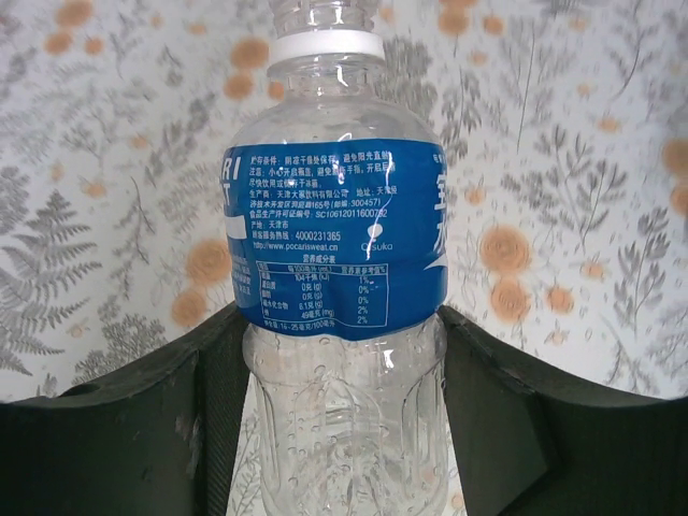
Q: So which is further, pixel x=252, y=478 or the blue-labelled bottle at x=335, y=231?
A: Looks like pixel x=252, y=478.
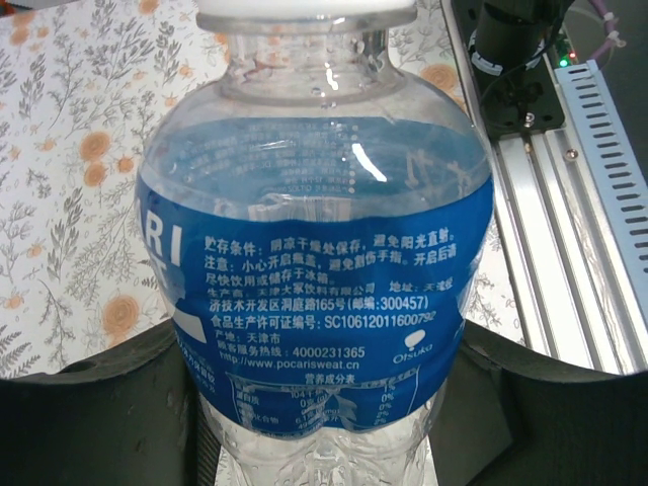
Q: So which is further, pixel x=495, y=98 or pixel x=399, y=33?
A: Looks like pixel x=399, y=33.
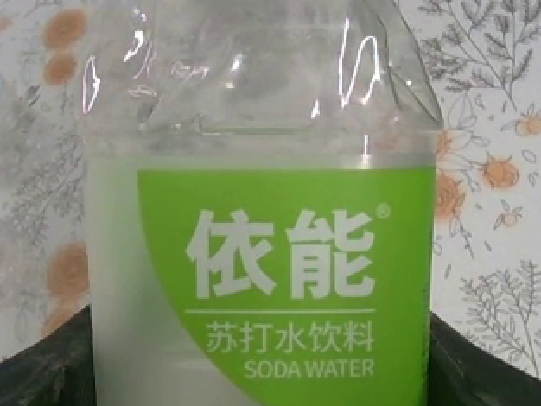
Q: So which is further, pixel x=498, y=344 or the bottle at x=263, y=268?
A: Looks like pixel x=498, y=344.
